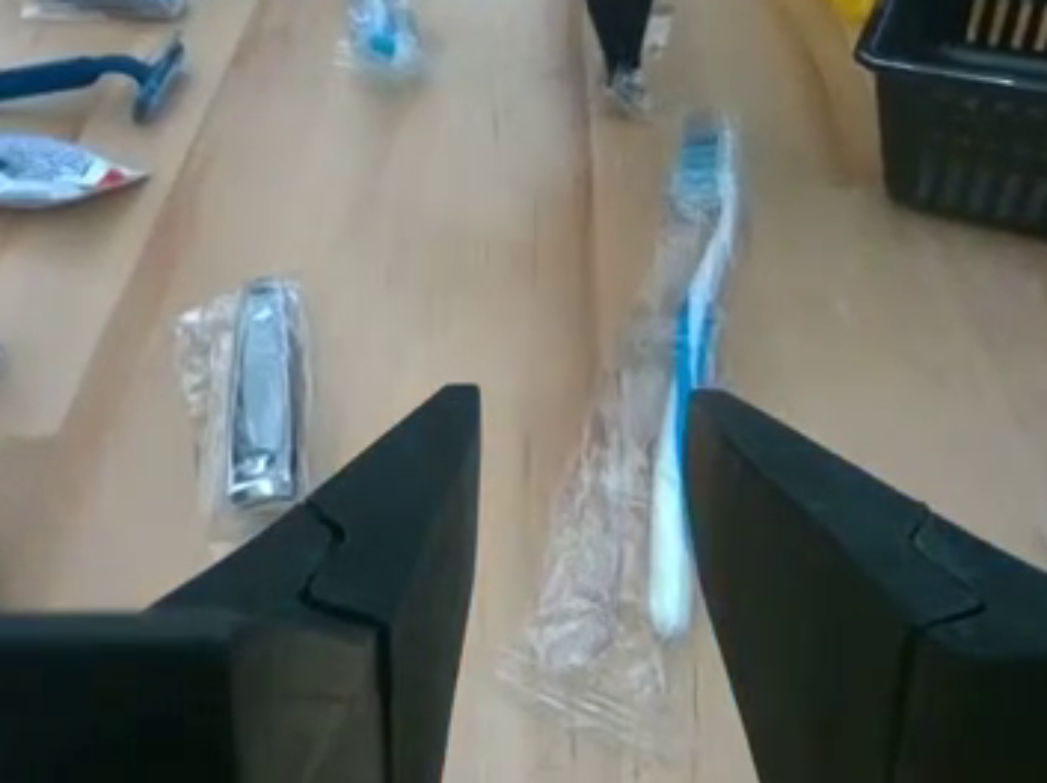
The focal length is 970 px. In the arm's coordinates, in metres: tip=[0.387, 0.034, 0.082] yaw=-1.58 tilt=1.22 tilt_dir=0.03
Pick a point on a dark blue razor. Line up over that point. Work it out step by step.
Dark blue razor: at (57, 75)
Spot straight below the gripper: (626, 767)
Offset right in the picture: about -0.188 m
Offset up in the picture: about 0.245 m
Picture right, in the arm's axes = (cos(yaw), sin(yaw)) = (cos(-1.58), sin(-1.58)) = (-0.009, -1.000)
Picture up, in the arm's axes = (-sin(yaw), cos(yaw)) = (1.000, -0.009)
Move = offset right * picture right + offset up * picture up = -0.188 * (-0.009, -1.000) + 0.245 * (1.000, -0.009) = (0.247, 0.186) m
Goal = tip + move = (0.387, 0.034) + (0.247, 0.186) = (0.634, 0.220) m
Length of the move = sqrt(0.247^2 + 0.186^2) = 0.309 m
Already lined up (within 0.02 m)? 0.309 >= 0.02, so no
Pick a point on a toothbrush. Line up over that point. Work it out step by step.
Toothbrush: at (704, 191)
Spot straight below the gripper: (626, 767)
Offset right in the picture: about 0.037 m
Offset up in the picture: about 0.153 m
Picture right, in the arm's axes = (cos(yaw), sin(yaw)) = (cos(-1.58), sin(-1.58)) = (-0.009, -1.000)
Picture up, in the arm's axes = (-sin(yaw), cos(yaw)) = (1.000, -0.009)
Move = offset right * picture right + offset up * picture up = 0.037 * (-0.009, -1.000) + 0.153 * (1.000, -0.009) = (0.153, -0.038) m
Goal = tip + move = (0.387, 0.034) + (0.153, -0.038) = (0.540, -0.004) m
Length of the move = sqrt(0.153^2 + (-0.038)^2) = 0.158 m
Already lined up (within 0.02 m)? 0.158 >= 0.02, so no
